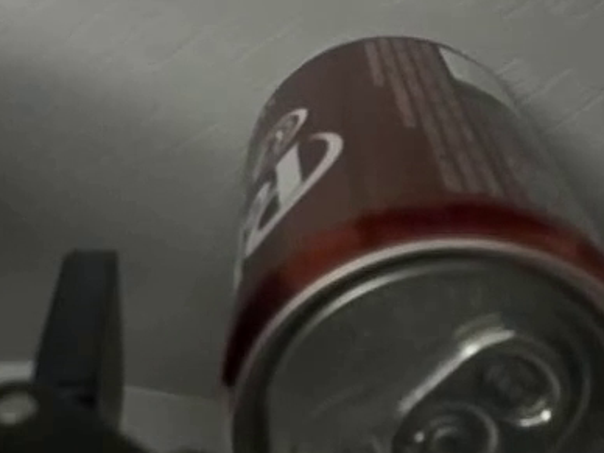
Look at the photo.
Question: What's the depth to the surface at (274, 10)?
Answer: 227 millimetres

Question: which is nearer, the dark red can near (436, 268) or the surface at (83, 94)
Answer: the dark red can near (436, 268)

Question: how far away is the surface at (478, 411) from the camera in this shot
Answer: 143 millimetres

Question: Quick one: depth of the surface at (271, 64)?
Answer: 231 millimetres

